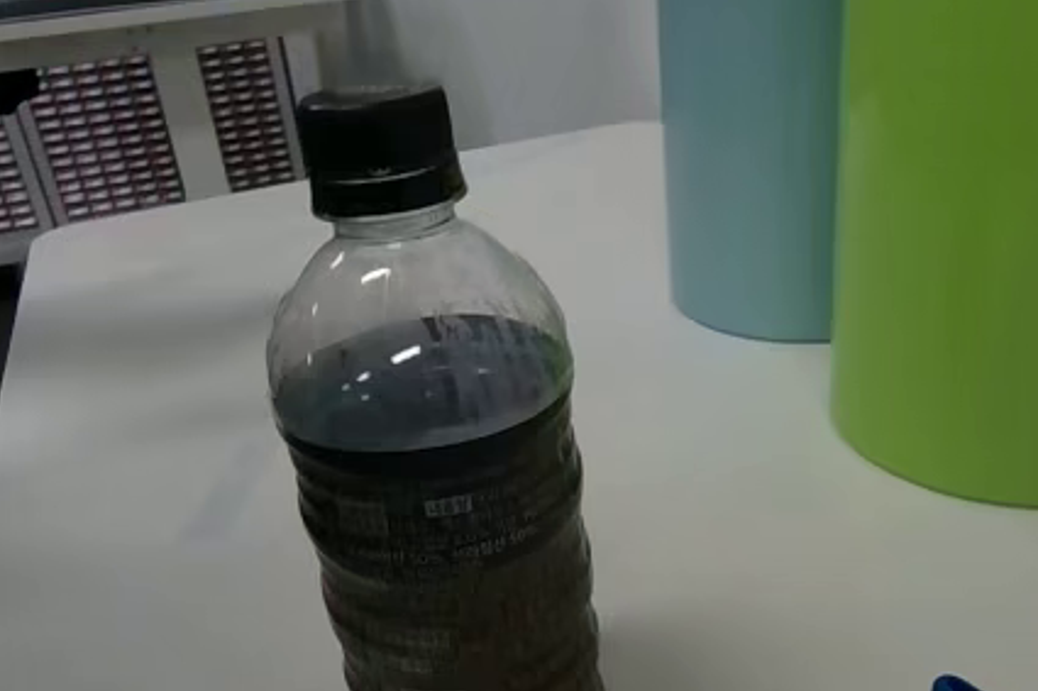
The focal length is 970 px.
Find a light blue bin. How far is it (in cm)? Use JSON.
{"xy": [748, 89], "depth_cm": 44.8}
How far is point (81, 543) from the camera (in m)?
0.392
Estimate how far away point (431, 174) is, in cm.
18.9
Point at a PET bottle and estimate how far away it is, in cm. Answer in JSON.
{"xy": [450, 557], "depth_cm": 20.7}
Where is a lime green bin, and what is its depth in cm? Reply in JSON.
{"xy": [997, 159], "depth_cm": 30.9}
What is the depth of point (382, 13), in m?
1.808
